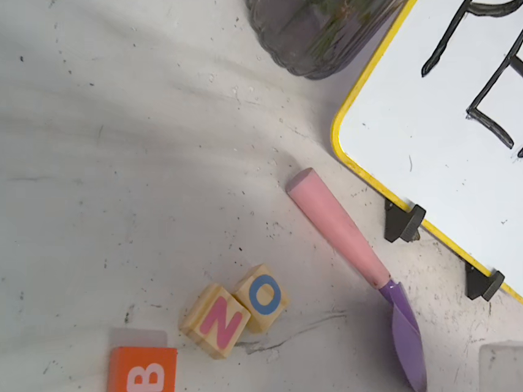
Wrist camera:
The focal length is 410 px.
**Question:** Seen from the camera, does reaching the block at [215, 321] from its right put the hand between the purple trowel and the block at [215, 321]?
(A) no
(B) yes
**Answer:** (B)

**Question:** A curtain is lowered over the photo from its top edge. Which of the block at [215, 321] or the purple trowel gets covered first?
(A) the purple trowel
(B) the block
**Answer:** (A)

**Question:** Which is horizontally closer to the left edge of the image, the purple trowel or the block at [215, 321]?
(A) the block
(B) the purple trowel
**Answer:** (A)

